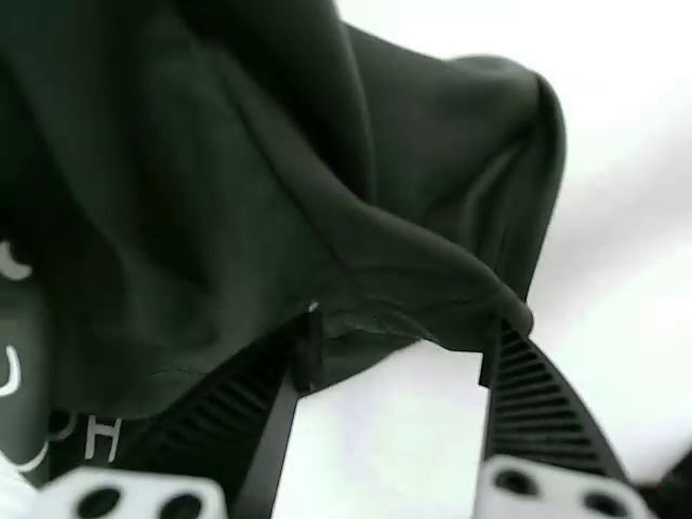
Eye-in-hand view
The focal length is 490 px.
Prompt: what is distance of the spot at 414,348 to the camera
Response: About 7.0 inches.

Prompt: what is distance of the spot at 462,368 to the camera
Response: About 7.1 inches.

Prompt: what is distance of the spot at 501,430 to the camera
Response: About 3.4 inches.

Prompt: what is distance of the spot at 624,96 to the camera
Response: About 5.4 inches.

